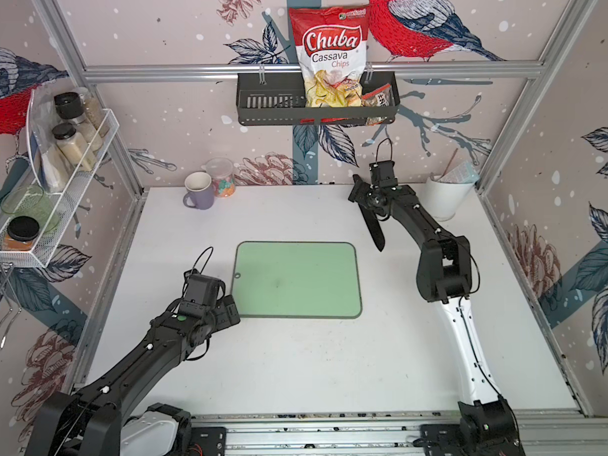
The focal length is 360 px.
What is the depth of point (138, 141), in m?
1.130
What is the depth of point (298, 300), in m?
0.955
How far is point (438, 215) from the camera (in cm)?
110.1
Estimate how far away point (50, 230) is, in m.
0.712
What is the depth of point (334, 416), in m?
0.801
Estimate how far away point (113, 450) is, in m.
0.422
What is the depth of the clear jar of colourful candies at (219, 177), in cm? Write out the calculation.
Actual span: about 13.0 cm
Endpoints: (219, 157), (219, 197)
Span in pixels = 197 - 157 = 40 px
Distance = focal length * actual span / span in pixels = 360 * 13.0 / 40 = 117.0 cm
